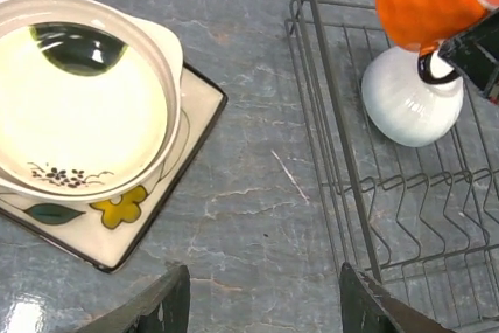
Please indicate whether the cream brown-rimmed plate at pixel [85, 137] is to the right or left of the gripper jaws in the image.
left
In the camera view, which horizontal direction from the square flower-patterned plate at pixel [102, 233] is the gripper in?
right
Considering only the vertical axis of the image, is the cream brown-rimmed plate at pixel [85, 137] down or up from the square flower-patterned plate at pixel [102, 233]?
up
